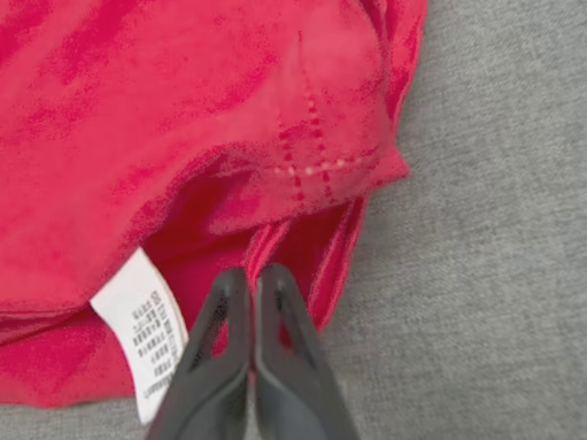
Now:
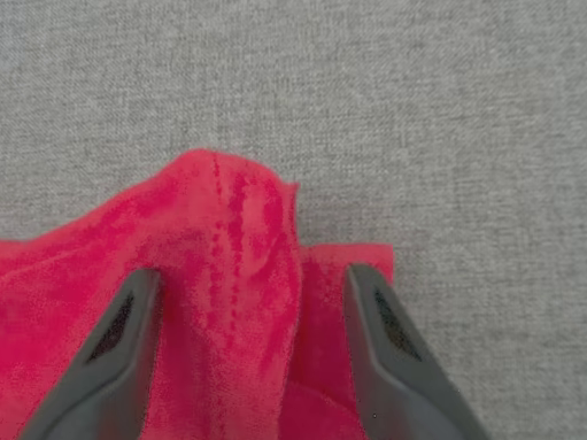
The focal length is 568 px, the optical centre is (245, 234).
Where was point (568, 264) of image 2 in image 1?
out of view
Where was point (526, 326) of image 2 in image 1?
out of view
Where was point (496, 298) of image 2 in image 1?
out of view
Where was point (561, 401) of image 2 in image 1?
out of view
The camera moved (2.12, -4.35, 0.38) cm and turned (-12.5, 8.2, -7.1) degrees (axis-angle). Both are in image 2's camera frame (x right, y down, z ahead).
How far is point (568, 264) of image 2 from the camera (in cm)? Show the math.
Match in image 1: out of view, so can't triangulate
Estimated depth ≈ 11.5 cm
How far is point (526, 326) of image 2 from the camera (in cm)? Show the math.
Match in image 1: out of view, so can't triangulate
Estimated depth ≈ 11.5 cm
